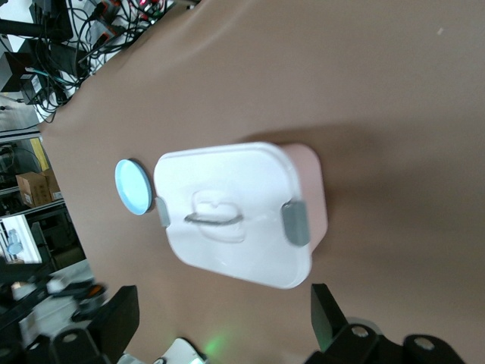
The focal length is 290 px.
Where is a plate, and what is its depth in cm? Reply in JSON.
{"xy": [133, 187], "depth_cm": 94.8}
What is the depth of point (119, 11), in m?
0.74
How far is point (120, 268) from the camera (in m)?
1.21
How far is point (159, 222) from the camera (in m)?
0.93
